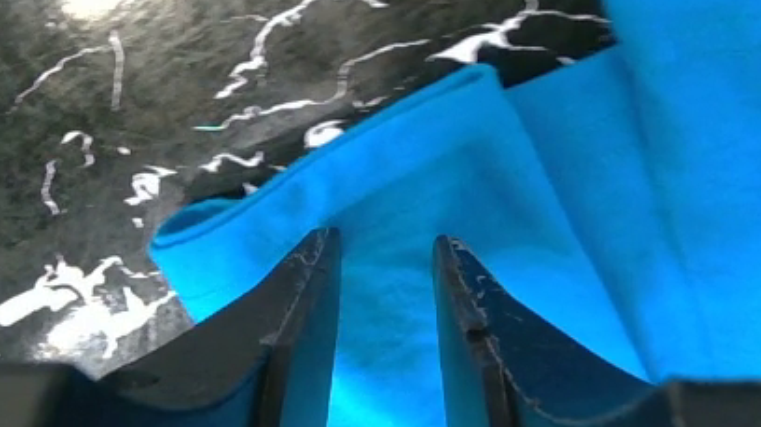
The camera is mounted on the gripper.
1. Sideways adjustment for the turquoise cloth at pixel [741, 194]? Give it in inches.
Right by 3 in.
